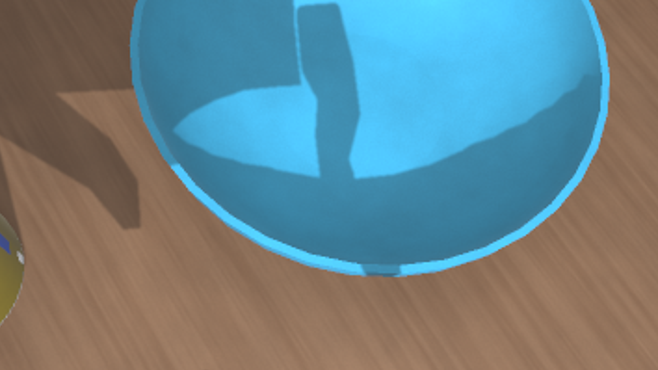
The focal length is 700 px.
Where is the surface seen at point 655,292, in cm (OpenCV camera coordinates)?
(14.0, 4.6, 29.7)

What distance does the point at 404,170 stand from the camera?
1.005 feet

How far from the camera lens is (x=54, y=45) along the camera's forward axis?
322 mm

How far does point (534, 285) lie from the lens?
0.294m

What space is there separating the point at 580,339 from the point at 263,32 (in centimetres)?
19.2

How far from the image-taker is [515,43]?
0.320 meters

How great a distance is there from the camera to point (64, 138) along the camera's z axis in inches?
11.94

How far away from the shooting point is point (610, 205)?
0.312 metres

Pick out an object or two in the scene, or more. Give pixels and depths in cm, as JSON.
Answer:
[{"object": "bowl", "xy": [370, 79], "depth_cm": 32.4}]

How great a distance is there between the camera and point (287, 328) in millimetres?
277

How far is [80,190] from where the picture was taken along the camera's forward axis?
0.965ft

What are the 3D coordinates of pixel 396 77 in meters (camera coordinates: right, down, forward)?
(0.031, -0.049, 0.325)
